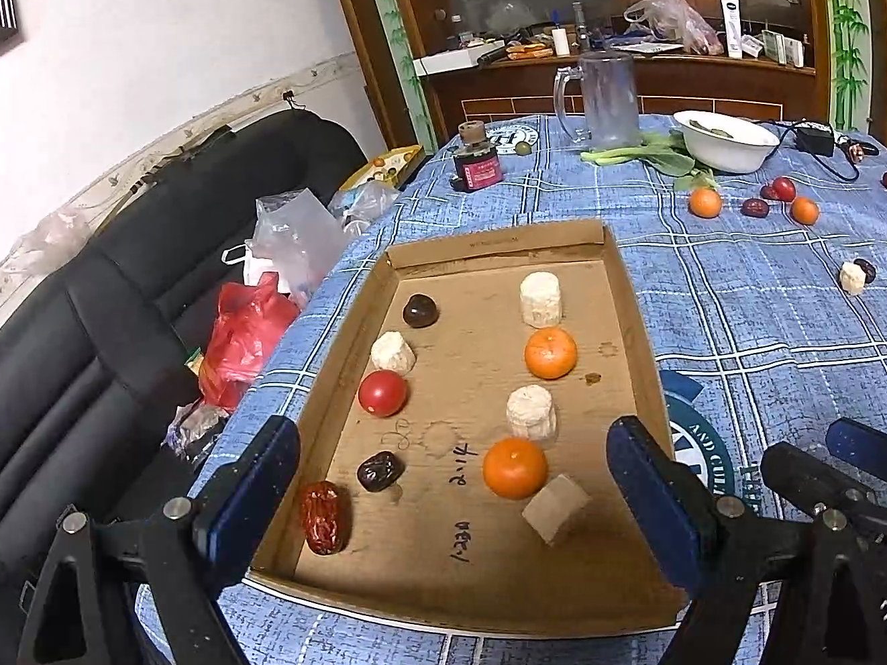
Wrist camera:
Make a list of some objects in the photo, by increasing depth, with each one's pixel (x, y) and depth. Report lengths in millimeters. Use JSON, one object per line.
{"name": "white cylindrical food piece", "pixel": [553, 511], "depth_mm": 165}
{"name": "shallow cardboard box", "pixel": [429, 545], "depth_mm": 191}
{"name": "dried red date", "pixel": [323, 521], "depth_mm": 192}
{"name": "white cylindrical food piece", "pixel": [531, 411], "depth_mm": 210}
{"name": "red cherry tomato", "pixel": [382, 393], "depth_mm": 256}
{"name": "white cylindrical food piece", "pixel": [390, 351], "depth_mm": 286}
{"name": "white cylindrical food piece", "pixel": [540, 292], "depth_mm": 287}
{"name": "dark brown round fruit", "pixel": [420, 311], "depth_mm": 324}
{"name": "dark brown round fruit", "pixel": [755, 207], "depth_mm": 339}
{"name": "red cherry tomato", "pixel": [785, 190], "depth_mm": 344}
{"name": "white bowl", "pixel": [749, 143], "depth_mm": 363}
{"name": "clear glass mug", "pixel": [607, 78], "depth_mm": 454}
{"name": "red plastic bag", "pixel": [250, 322], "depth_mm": 678}

